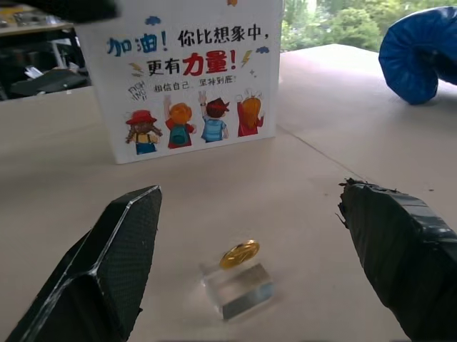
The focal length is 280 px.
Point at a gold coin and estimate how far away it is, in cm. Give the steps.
Pixel: (245, 251)
Edges: (219, 264), (258, 244)
Size in pixels = √((258 - 219)² + (264 - 244)²) = 44 px
True size ≈ 2.5 cm
Distance = focal length × true size / size in pixels = 280 × 2.5 / 44 = 15.9 cm
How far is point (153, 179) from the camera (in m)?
0.249
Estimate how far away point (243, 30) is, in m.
0.246
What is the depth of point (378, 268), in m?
0.078
